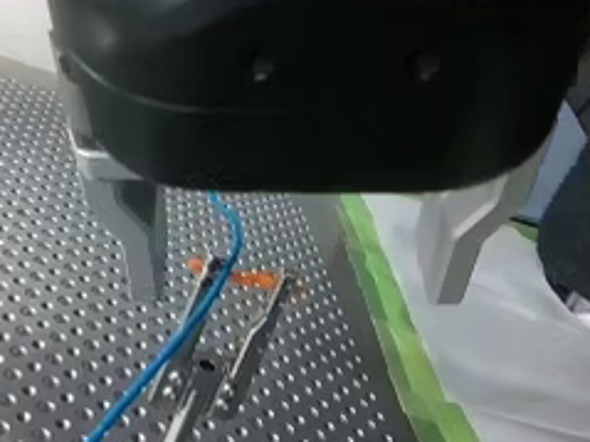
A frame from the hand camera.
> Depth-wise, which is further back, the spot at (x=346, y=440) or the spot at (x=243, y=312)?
the spot at (x=243, y=312)
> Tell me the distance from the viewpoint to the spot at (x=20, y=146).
approx. 24.9 inches
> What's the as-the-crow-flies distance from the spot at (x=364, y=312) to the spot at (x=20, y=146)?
approx. 12.7 inches
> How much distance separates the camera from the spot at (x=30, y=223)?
approx. 20.9 inches
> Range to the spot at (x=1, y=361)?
approx. 15.7 inches
